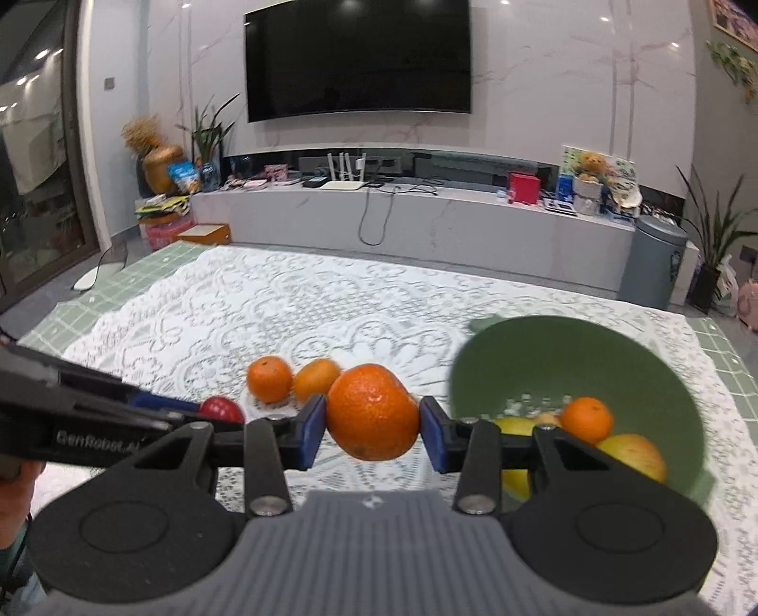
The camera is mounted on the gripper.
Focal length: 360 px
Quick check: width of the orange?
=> 1.4 inches
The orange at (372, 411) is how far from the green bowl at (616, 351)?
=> 9.6 inches
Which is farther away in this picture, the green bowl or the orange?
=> the green bowl
